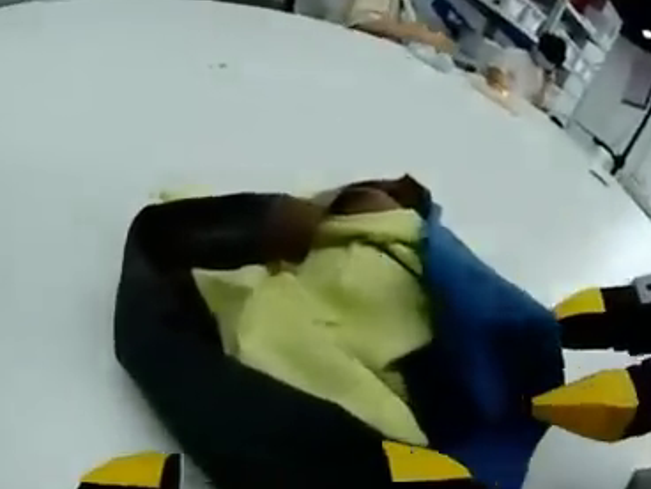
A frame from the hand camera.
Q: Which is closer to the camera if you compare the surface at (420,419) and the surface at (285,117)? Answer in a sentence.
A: When the surface at (420,419) and the surface at (285,117) are compared by distance to the camera, the closer is the surface at (420,419).
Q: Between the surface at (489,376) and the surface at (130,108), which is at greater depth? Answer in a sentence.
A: Of the surface at (489,376) and the surface at (130,108), the one farther from the camera is the surface at (130,108).
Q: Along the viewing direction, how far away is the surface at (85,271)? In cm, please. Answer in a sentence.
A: From where the picture was taken, the surface at (85,271) is about 16.3 cm away.
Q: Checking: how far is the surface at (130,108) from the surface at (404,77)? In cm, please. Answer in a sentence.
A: The segment joining the surface at (130,108) and the surface at (404,77) has a length of 60.5 cm.
